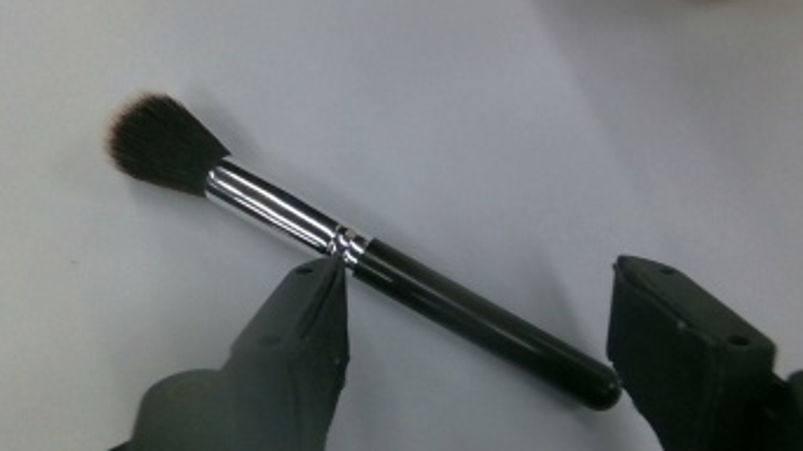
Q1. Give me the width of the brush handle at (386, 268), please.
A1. 0.010 metres

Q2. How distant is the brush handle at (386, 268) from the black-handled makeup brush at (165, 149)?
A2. 0.066 metres

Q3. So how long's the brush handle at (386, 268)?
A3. 0.074 metres

